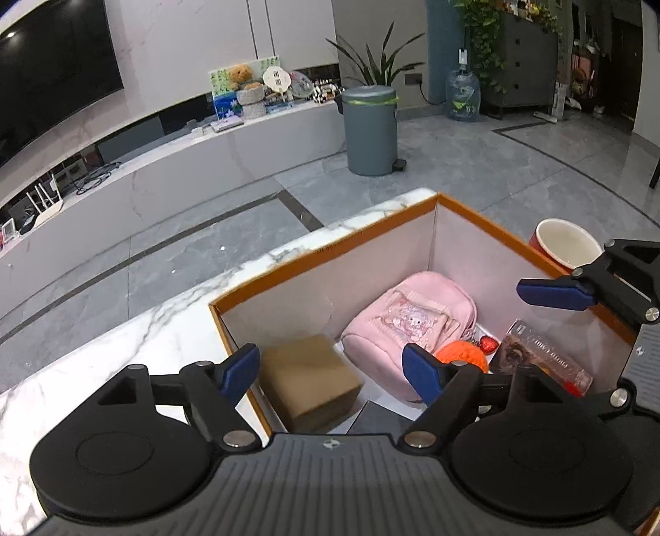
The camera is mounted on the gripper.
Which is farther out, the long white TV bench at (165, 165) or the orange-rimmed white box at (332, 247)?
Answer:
The long white TV bench
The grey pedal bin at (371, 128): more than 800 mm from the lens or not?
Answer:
Yes
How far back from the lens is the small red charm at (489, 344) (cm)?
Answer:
Roughly 25.2 cm
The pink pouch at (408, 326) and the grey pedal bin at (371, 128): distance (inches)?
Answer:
Roughly 47.0 in
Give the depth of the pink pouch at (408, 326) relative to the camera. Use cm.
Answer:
Roughly 25.2 cm
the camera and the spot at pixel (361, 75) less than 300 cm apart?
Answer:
Yes
